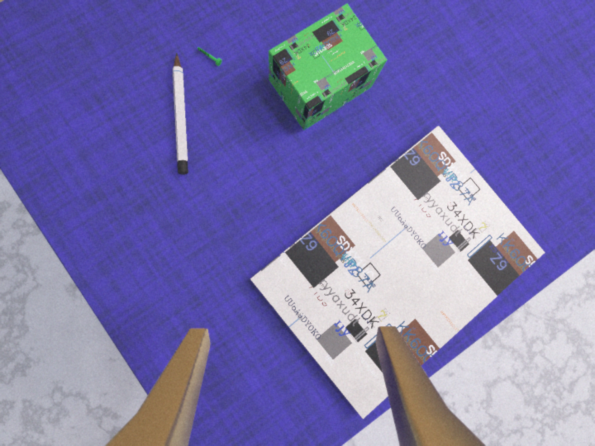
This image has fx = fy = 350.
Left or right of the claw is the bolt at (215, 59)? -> left
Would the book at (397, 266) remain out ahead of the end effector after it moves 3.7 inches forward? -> yes
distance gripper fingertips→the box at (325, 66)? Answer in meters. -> about 0.270 meters
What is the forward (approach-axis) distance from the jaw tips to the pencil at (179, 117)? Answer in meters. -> about 0.275 meters
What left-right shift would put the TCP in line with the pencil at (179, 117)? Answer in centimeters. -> 11.1 centimeters left
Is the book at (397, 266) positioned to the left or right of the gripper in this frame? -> right
